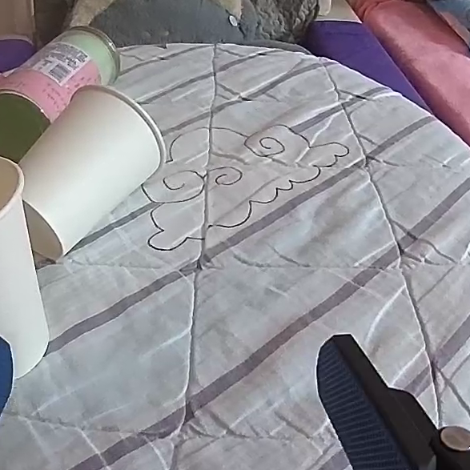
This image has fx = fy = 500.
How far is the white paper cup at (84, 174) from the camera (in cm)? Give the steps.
Actual span ≈ 5.9 cm
Opposite edges: (45, 132), (114, 207)
Span in pixels = √((114 - 45)² + (207 - 132)²) = 102 px
Distance from the camera = focal length × actual span / span in pixels = 500 × 5.9 / 102 = 28.9 cm
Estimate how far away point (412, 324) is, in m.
0.205
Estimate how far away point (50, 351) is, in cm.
22.2
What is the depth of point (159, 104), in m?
0.412
